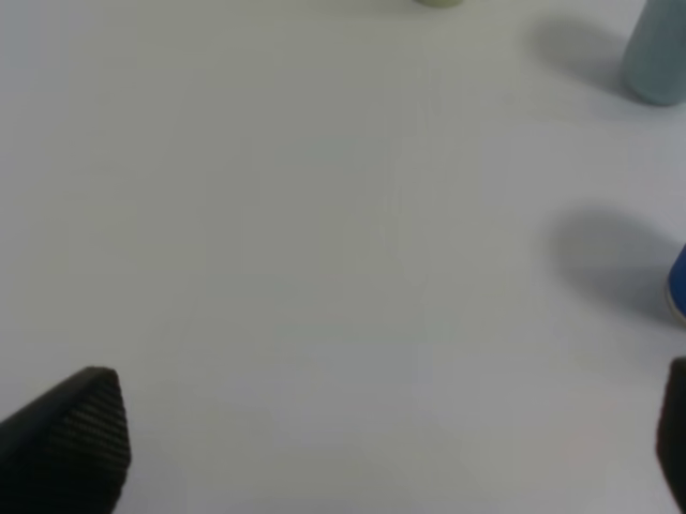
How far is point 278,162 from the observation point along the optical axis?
0.404 m

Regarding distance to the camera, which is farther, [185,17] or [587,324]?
[185,17]

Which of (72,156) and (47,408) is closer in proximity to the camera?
(47,408)

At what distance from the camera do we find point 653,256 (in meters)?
0.370

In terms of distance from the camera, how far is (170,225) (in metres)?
0.371

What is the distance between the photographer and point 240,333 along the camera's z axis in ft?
1.086

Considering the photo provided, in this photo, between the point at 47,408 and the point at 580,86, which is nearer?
the point at 47,408

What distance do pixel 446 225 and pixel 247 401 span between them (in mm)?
154

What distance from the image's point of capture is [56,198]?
0.380 m

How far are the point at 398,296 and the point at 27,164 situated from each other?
9.36 inches

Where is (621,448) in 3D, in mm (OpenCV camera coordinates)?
(126, 87, 304)

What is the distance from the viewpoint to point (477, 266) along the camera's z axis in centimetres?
36.2

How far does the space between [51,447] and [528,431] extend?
0.249 metres

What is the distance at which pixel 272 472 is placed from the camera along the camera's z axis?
288 millimetres

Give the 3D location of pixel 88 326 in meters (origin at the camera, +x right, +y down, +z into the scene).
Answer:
(-0.131, 0.033, 0.329)

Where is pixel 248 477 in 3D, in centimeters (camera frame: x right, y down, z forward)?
(-4.4, 9.5, 28.7)

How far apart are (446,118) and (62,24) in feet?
0.944

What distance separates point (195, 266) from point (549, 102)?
26.1cm

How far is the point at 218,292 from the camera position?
34.5 centimetres

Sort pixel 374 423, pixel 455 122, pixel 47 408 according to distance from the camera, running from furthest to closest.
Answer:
pixel 455 122 > pixel 374 423 > pixel 47 408

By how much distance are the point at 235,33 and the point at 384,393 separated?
29.9cm

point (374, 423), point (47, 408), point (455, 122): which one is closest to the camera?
point (47, 408)

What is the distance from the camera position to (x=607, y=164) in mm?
410
